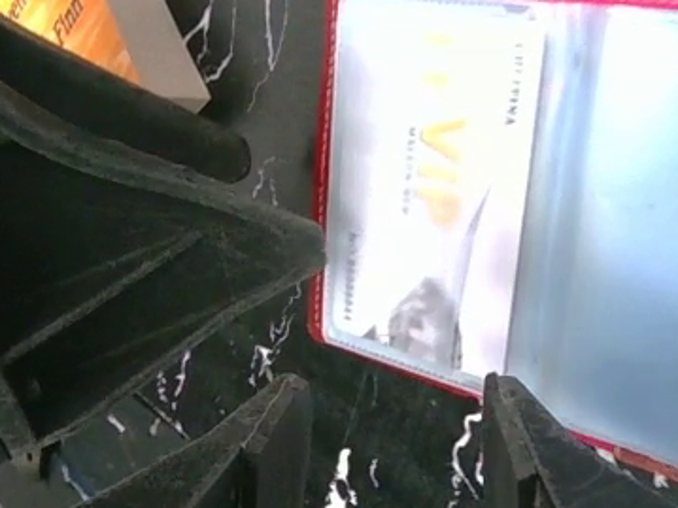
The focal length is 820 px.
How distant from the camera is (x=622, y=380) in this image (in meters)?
0.174

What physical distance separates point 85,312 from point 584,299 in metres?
0.104

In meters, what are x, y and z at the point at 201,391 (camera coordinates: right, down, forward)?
(-0.049, 0.050, 0.301)

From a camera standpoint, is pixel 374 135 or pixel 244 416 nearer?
pixel 244 416

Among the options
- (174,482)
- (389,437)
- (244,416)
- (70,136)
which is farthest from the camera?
(389,437)

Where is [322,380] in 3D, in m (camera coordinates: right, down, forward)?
(-0.004, 0.040, 0.256)

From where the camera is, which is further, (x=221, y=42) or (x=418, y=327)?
(x=221, y=42)

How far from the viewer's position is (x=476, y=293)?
0.645 feet

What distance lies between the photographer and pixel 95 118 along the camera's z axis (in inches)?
8.42

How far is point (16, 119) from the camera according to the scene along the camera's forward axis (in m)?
0.141

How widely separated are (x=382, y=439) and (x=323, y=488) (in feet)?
0.116

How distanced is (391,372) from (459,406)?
0.080 feet

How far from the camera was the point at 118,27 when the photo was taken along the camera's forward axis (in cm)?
25.9

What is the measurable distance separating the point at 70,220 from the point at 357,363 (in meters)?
0.108

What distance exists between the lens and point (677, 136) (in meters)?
0.158

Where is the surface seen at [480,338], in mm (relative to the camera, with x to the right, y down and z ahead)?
(35, 21, 198)

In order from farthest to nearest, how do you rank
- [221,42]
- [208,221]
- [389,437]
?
[221,42] > [389,437] > [208,221]

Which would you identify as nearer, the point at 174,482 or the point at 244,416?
the point at 174,482

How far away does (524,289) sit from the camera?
187mm

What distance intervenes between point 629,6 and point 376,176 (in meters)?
0.075

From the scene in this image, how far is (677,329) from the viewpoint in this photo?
0.163m

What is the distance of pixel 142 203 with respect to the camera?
6.64 inches

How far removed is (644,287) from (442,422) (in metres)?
0.079
